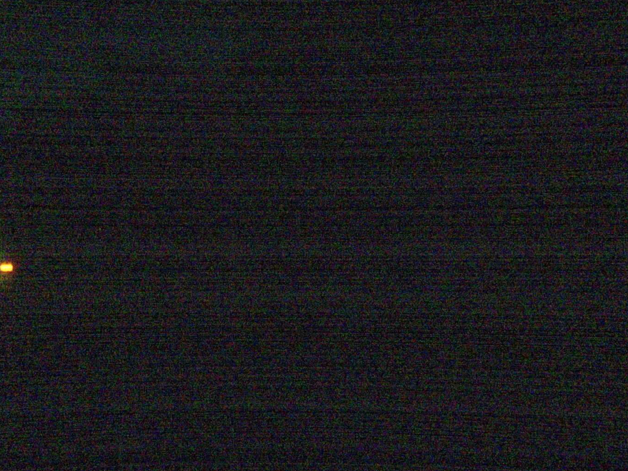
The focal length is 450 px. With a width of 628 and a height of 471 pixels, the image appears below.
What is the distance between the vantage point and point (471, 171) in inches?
644

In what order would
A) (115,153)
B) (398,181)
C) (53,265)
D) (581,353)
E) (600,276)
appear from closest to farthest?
(581,353) → (600,276) → (398,181) → (53,265) → (115,153)

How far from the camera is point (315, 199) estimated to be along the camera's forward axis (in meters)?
20.1

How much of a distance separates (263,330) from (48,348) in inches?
161

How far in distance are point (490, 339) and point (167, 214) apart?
58.4 feet

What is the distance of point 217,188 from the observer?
22.7 meters

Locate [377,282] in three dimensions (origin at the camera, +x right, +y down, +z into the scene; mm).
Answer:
(2169, 1597, 16186)

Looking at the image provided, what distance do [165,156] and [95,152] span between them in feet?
28.6

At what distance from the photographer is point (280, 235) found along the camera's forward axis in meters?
21.3

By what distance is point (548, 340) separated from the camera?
29.7 feet

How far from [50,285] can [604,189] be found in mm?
19828

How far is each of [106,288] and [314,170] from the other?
1061 centimetres

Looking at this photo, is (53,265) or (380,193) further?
(53,265)

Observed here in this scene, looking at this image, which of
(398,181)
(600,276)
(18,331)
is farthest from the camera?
(398,181)

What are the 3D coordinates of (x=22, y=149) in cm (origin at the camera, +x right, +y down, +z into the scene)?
(-2489, -708, 3649)

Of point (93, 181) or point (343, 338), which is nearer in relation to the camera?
point (343, 338)

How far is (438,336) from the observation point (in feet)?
30.2

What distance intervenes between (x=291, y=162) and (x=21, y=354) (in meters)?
16.8

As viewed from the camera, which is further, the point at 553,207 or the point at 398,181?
the point at 398,181

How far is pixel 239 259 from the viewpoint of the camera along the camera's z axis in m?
19.4

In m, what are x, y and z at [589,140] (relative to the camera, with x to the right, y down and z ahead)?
(8.12, -2.68, 14.59)

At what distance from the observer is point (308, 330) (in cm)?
964

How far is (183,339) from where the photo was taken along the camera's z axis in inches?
327
